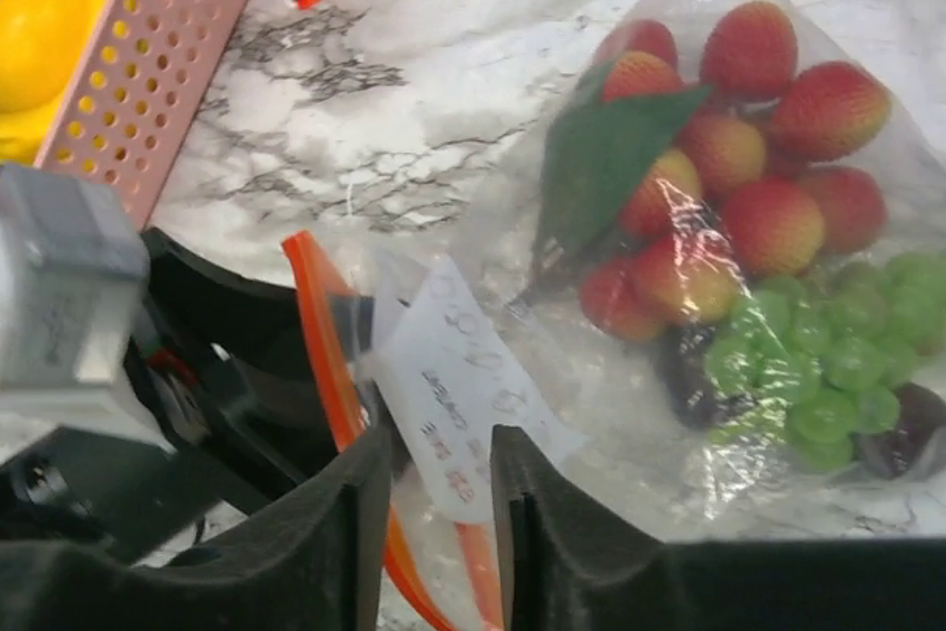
the pink basket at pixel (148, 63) lateral side relative to the gripper - left
end effector advance needed to reach the pink basket - 27.7 cm
